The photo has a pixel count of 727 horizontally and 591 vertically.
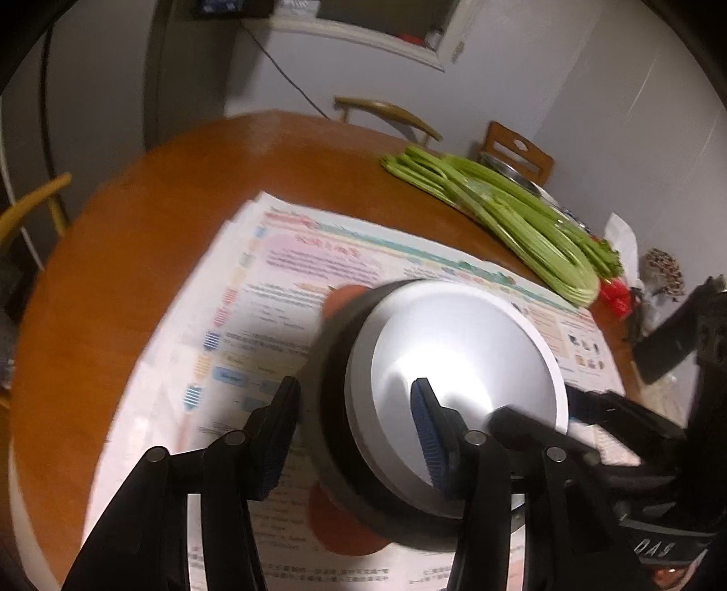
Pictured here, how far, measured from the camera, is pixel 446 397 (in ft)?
0.487

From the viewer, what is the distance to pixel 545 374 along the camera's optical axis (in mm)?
119

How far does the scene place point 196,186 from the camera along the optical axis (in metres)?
0.262

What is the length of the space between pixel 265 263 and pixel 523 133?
62.60 inches

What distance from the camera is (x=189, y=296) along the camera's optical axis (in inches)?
6.98

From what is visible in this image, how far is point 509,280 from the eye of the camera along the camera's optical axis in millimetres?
325

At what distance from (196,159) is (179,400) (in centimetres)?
32.6

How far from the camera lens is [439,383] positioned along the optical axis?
15.1 cm

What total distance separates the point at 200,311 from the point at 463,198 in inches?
14.85

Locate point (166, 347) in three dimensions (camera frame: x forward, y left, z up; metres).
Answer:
(0.147, 0.128, -0.032)

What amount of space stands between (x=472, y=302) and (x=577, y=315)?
0.354 metres

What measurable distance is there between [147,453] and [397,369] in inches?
4.72

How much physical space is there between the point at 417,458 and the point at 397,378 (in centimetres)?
4.4

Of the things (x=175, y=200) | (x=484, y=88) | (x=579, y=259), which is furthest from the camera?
(x=484, y=88)

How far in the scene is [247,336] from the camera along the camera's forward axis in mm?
174

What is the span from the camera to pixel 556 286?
36.0 centimetres

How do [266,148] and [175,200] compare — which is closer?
[175,200]

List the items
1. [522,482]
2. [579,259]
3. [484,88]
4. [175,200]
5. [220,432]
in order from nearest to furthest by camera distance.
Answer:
1. [522,482]
2. [220,432]
3. [175,200]
4. [579,259]
5. [484,88]

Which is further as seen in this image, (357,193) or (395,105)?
(395,105)

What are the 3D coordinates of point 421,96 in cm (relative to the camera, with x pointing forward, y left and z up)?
(105.0, -27.0, 93.1)

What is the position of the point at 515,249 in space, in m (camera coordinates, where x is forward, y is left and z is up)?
(0.375, -0.228, 0.072)

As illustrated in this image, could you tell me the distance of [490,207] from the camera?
0.370 metres
